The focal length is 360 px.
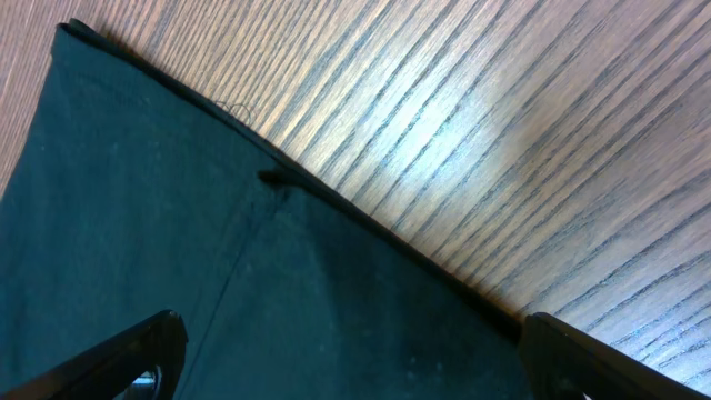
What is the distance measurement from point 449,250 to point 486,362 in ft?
0.16

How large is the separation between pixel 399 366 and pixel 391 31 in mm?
142

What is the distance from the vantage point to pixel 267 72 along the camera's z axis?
163 mm

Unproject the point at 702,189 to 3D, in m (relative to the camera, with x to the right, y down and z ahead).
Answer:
(0.114, -0.003, 0.116)

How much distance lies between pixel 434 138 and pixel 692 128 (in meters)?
0.08

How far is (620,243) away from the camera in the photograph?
12.6 centimetres

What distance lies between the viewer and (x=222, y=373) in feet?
0.65

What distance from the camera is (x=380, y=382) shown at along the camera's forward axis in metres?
0.17

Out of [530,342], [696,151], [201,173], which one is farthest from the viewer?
[201,173]

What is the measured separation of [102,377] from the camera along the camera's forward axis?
0.07m

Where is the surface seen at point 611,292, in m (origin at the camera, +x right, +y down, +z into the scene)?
(0.094, 0.034, 0.129)

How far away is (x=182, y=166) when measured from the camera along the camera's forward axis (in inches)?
7.32

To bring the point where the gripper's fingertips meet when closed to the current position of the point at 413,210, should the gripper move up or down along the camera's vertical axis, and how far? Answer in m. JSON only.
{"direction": "up", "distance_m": 0.030}

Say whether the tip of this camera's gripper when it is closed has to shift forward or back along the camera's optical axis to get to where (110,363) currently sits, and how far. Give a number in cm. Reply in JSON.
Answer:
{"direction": "back", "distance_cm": 2.8}

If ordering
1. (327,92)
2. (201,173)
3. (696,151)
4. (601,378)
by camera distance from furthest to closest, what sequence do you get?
(201,173) → (327,92) → (696,151) → (601,378)

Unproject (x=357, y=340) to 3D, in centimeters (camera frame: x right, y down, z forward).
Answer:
(0.2, 6.5, 16.6)

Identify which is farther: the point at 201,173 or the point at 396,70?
the point at 201,173

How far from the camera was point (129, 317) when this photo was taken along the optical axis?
218 millimetres

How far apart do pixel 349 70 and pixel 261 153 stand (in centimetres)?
5.6

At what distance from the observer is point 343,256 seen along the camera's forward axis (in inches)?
6.36

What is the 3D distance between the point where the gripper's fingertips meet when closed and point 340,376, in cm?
9.2

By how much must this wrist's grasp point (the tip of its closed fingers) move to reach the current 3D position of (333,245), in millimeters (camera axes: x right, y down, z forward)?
(-8, -14, 68)

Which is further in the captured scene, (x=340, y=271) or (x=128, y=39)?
(x=128, y=39)

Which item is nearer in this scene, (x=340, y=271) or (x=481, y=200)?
(x=481, y=200)

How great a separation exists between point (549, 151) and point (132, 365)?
13.9cm

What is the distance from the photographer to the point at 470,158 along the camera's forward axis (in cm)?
13.9
